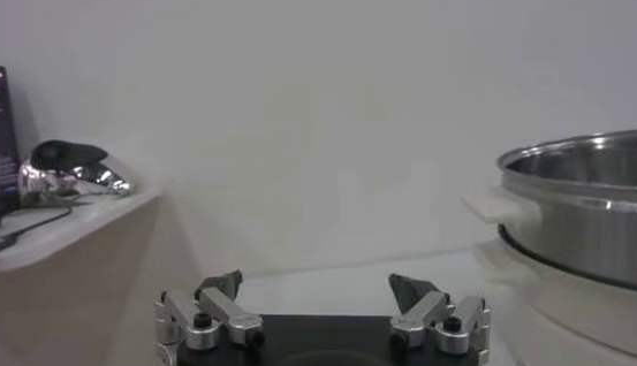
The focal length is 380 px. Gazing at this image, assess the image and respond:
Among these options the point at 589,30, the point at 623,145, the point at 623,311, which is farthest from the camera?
the point at 589,30

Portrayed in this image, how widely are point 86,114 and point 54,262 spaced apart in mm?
315

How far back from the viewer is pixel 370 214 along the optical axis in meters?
0.713

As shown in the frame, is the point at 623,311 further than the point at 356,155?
No

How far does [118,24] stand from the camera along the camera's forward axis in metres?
0.677

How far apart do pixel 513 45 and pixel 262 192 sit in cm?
50.9

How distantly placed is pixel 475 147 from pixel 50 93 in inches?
31.41

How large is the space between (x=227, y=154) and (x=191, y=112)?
0.102 m

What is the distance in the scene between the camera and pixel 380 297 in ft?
2.045

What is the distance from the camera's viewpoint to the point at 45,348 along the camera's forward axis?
2.564ft

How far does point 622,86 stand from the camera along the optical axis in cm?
67.5

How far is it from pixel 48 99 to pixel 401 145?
67.0cm

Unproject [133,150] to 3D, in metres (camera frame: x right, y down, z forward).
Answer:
(-0.354, -0.063, 0.707)

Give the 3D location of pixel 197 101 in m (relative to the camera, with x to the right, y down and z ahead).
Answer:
(-0.223, -0.149, 0.691)

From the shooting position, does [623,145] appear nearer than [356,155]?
Yes

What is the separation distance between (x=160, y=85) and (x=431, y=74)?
1.599 ft

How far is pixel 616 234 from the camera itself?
0.876ft

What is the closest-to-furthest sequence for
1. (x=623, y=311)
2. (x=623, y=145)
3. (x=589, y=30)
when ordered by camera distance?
(x=623, y=311) → (x=623, y=145) → (x=589, y=30)

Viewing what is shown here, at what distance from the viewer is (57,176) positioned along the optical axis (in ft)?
2.066

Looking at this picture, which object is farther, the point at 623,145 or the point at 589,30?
the point at 589,30

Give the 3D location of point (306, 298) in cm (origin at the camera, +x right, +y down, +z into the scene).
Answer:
(-2.1, 20.2, 65.9)

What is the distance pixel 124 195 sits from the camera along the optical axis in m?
0.644

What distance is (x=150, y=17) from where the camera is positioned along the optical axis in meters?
0.674
